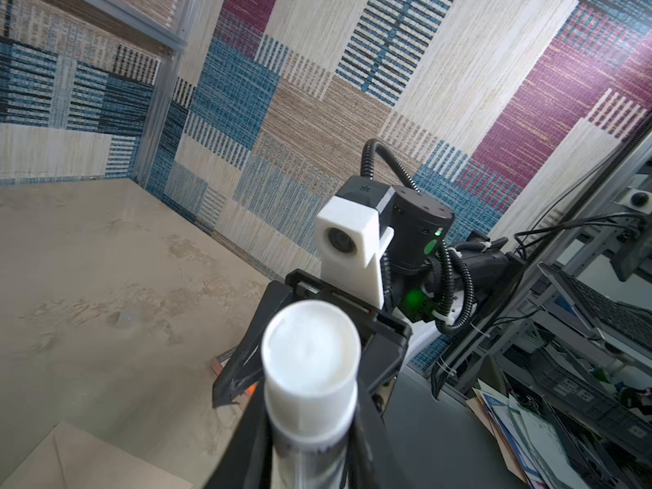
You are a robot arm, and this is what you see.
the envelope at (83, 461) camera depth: 282 mm
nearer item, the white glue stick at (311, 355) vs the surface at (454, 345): The white glue stick at (311, 355)
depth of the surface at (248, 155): 734 mm
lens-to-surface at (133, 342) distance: 407 mm
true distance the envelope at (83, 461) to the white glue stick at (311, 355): 384 mm
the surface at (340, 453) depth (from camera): 77 mm
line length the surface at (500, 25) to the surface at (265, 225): 668 mm
